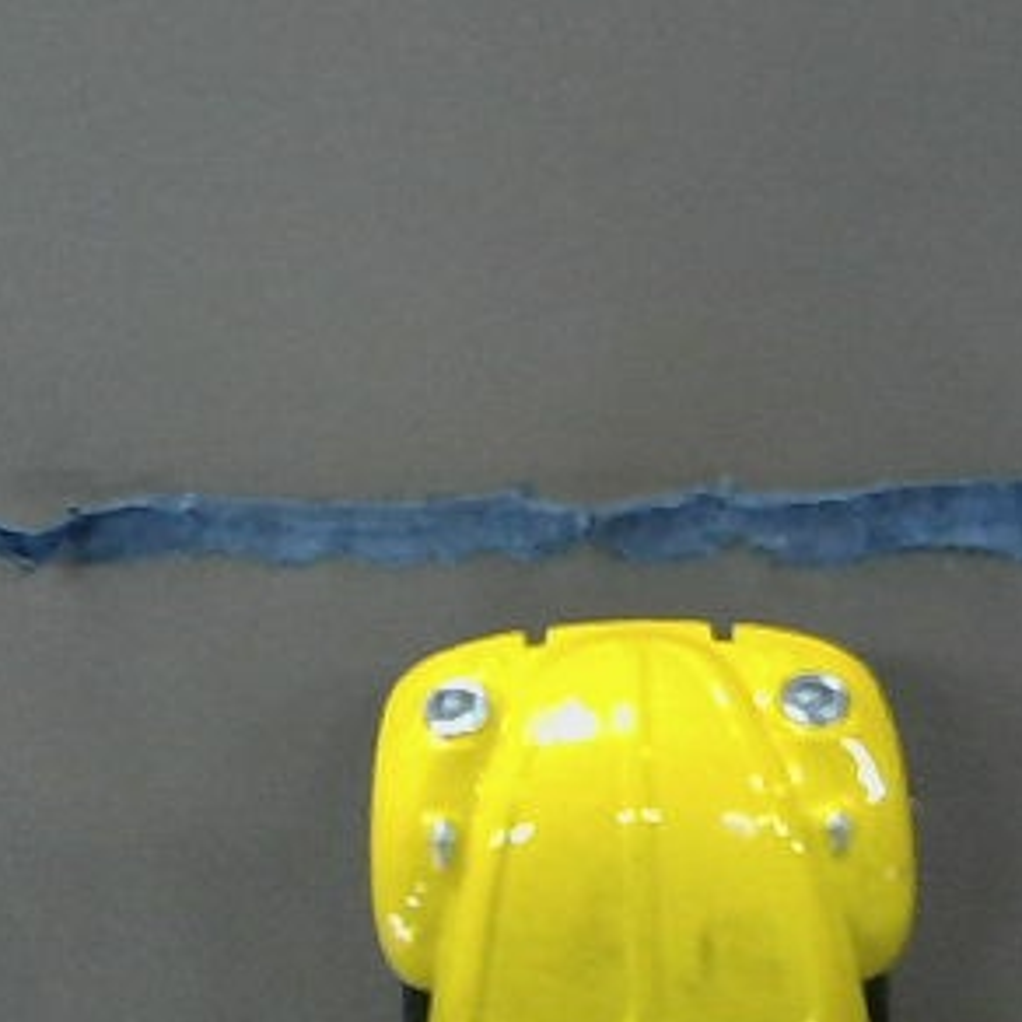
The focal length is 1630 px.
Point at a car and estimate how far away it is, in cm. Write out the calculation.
Location: (645, 883)
Opposite edges: (372, 864), (915, 864)
Span in the image = 915 − 372 = 543 px
Actual span ≈ 4.7 cm
Depth = focal length × actual span ÷ span in the image = 1630 × 4.7 ÷ 543 = 14.1 cm
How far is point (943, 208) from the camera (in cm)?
17.0
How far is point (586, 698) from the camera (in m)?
0.140
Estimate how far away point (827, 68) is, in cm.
17.0
